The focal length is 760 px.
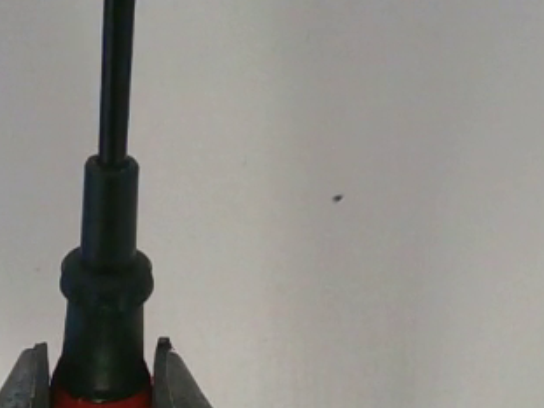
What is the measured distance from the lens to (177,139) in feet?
0.84

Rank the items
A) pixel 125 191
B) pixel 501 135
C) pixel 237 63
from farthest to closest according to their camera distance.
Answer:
pixel 501 135 > pixel 237 63 > pixel 125 191

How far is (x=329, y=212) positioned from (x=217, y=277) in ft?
0.15

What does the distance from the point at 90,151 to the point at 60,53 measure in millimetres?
34

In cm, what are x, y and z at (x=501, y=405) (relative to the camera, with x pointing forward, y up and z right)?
(30.6, -7.8, 8.6)

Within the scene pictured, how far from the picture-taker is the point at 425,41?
261 millimetres

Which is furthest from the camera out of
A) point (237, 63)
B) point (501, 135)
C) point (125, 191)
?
point (501, 135)

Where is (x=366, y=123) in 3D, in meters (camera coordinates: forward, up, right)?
(0.265, 0.026, 0.029)

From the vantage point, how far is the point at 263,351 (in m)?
0.28

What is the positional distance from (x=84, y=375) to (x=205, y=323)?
153 mm

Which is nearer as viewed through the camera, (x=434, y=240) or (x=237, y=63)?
(x=237, y=63)

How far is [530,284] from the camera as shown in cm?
29.2

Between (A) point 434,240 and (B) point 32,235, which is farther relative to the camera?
(A) point 434,240

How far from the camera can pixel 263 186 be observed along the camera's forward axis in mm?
266

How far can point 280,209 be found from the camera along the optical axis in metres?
0.27

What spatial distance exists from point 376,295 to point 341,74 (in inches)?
3.17

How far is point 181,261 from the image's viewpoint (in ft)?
0.89

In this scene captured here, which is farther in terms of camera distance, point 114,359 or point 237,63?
point 237,63

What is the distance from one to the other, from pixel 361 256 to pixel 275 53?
0.256ft

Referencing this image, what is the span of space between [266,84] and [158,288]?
0.263 feet

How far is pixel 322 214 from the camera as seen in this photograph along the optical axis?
0.894 feet

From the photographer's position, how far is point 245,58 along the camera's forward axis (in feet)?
0.83

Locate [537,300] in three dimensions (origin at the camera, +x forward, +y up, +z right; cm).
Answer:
(29.5, -3.6, 9.3)
